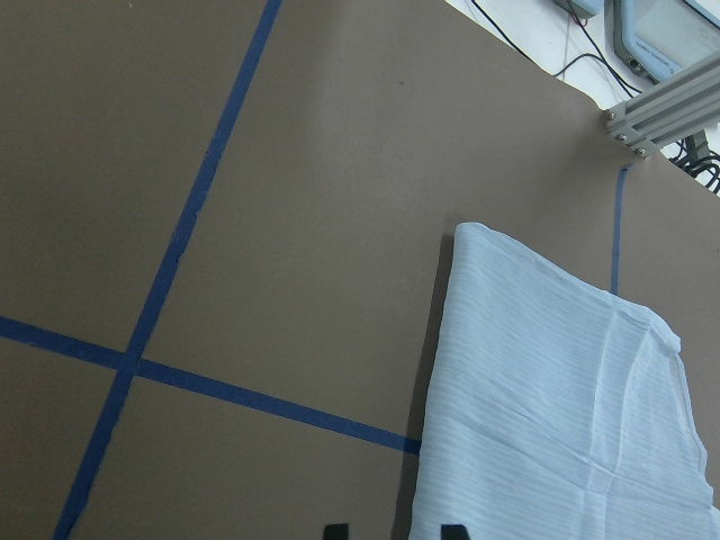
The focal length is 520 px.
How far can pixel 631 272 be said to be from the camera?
539mm

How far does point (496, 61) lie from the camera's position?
513 mm

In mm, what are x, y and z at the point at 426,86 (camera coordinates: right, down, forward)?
(58, -164, 459)

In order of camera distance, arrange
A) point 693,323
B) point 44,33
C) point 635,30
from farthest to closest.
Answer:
point 635,30, point 693,323, point 44,33

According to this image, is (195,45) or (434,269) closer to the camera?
(195,45)

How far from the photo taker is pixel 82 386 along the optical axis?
0.919 ft

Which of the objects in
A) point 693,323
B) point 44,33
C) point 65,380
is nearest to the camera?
point 65,380

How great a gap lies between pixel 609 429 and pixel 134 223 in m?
0.42

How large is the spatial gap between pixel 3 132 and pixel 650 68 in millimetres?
864

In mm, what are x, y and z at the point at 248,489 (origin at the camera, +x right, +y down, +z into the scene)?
(-66, 128, 308)

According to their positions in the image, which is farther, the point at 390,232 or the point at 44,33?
the point at 390,232

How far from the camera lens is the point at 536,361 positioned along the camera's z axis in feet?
1.46

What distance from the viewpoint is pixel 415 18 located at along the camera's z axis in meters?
0.47

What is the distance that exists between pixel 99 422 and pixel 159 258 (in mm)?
98

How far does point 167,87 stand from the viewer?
13.49 inches

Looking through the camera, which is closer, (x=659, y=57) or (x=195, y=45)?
(x=195, y=45)

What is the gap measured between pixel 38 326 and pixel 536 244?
0.39 meters

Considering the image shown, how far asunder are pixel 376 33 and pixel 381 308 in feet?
0.78

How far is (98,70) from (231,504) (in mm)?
275

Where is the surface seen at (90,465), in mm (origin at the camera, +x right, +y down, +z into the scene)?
(-141, 101, 273)

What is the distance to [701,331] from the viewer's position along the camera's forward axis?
1.890 ft

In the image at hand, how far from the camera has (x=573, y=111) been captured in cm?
55.3

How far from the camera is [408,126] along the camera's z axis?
437 mm
